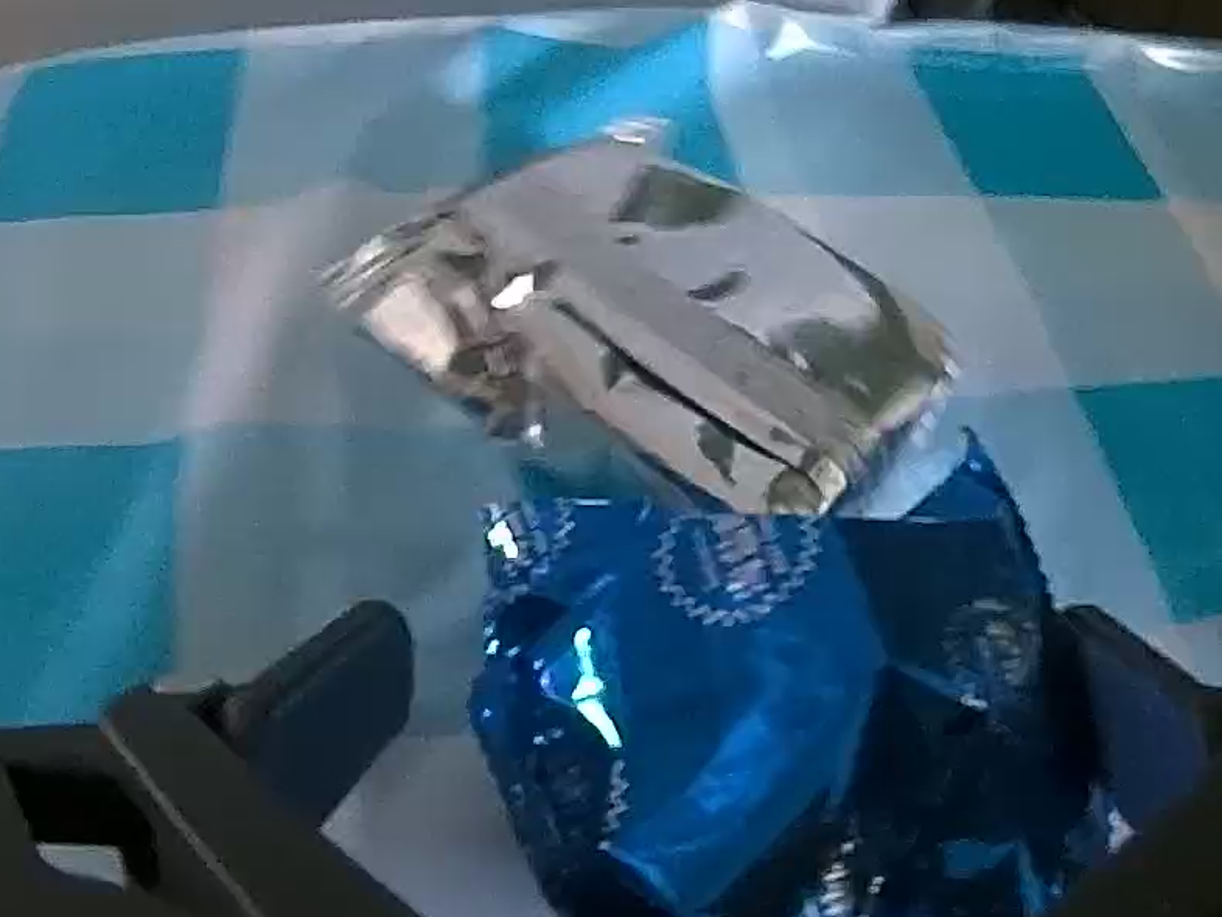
> As the camera sees it, how much left or right, up or down, and forward or back does the blue foil snack bag seen at [731, 723] need to travel to get to the silver foil packet seen at [610, 288]? [centimetres]
1.9 to the left, then 4.2 up, then 8.1 forward
> i need to know: does the blue-and-white checked cloth seen at [118, 456] go farther from the camera or closer to the camera when it's moved to the blue foil snack bag seen at [731, 723]?
closer
> For reaching the blue-and-white checked cloth seen at [118, 456], does the blue foil snack bag seen at [731, 723] go up or down in the picture?
up
> The blue-and-white checked cloth seen at [118, 456]: which way does the silver foil packet have to move to get there, right or left?
left
